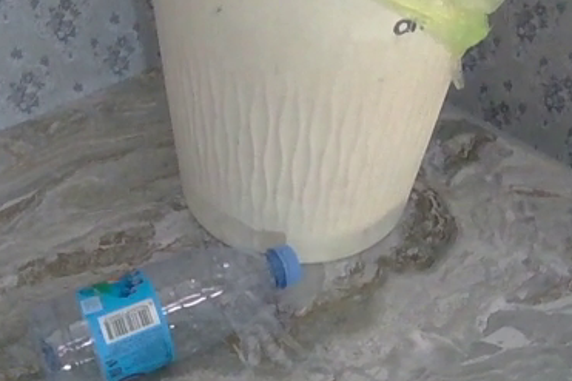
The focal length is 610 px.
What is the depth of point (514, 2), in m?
0.673
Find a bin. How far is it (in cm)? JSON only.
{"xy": [318, 30], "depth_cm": 35.0}
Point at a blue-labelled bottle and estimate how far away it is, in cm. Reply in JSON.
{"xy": [108, 332], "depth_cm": 39.0}
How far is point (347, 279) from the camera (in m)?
0.509
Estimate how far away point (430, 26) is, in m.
0.366
